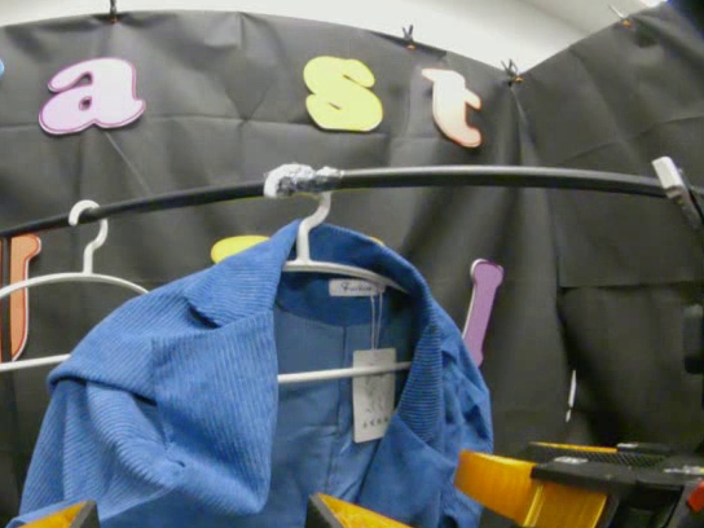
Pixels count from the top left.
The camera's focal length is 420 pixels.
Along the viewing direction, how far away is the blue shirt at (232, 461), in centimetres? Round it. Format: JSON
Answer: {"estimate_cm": 21}
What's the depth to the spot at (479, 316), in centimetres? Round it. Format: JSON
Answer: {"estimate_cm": 88}
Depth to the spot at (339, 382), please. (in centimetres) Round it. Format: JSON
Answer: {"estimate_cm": 34}
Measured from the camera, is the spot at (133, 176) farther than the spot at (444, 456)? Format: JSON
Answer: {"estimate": true}
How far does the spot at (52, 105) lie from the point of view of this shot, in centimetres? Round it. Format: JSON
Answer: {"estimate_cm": 59}
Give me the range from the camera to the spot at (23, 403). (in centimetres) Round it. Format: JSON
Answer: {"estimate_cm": 49}
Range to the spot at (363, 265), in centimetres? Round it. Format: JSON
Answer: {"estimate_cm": 33}
